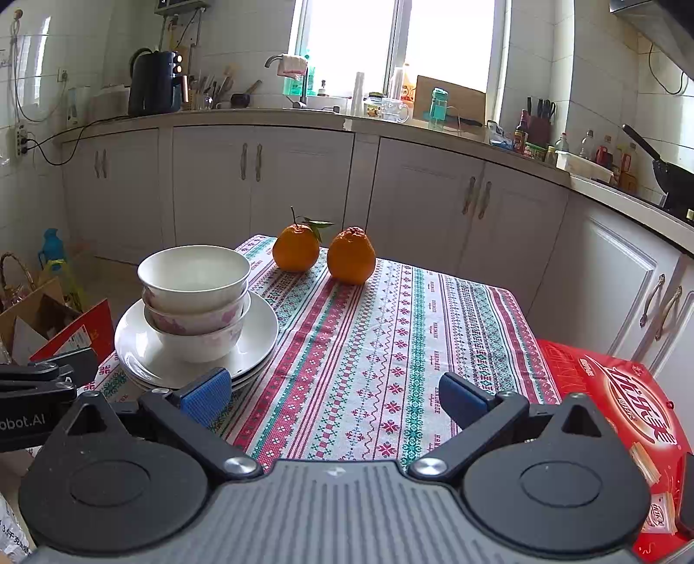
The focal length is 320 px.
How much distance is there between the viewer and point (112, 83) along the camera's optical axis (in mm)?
1254

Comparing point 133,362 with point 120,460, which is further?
point 133,362

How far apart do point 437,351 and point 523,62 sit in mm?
1638

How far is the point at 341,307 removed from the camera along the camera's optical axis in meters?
0.47

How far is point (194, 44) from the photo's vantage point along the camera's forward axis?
123.6 cm

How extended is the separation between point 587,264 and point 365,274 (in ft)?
2.74

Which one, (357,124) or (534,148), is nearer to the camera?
(357,124)

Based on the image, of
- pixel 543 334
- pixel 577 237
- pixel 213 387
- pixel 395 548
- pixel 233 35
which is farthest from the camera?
pixel 233 35

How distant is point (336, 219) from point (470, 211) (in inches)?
19.53

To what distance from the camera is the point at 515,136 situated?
122.5 centimetres

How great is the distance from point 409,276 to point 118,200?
1428mm

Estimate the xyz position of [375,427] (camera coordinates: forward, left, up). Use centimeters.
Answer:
(29.5, -3.9, -12.6)

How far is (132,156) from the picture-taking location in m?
1.14

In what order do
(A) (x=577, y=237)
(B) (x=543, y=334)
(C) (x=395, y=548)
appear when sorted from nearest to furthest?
(C) (x=395, y=548) → (A) (x=577, y=237) → (B) (x=543, y=334)

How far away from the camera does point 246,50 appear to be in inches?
49.71

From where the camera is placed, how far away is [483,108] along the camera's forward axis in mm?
1238

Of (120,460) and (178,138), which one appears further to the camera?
(178,138)

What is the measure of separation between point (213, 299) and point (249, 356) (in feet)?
0.30

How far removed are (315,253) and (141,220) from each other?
3.924 ft

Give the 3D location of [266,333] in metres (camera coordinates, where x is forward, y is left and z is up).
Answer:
(0.347, 0.075, -0.039)

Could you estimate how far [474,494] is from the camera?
0.141 ft

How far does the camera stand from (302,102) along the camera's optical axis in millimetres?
1276

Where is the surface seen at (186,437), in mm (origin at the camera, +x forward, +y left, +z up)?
(65, 35, -33)
